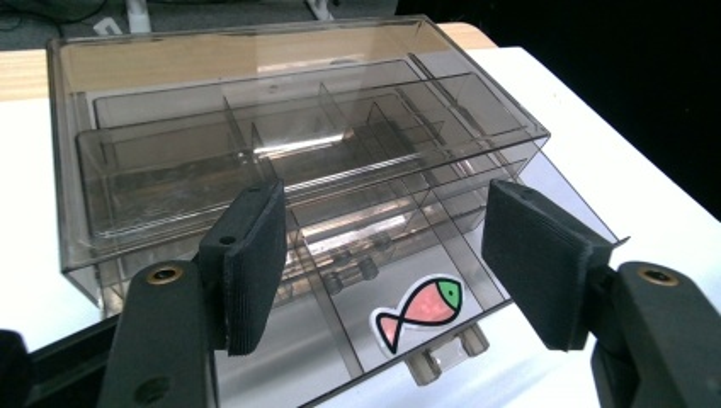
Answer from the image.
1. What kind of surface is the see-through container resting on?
It is resting on a white tabletop.
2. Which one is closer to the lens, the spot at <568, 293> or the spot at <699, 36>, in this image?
spot at <568, 293>
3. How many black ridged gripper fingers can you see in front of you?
There are two gripper fingers in view.
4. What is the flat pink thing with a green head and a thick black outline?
A fish sticker
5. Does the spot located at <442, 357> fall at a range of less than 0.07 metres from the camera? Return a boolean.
False
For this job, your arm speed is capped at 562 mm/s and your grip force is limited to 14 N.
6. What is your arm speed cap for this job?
562 mm/s
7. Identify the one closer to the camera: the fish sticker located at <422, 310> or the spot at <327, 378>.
fish sticker located at <422, 310>
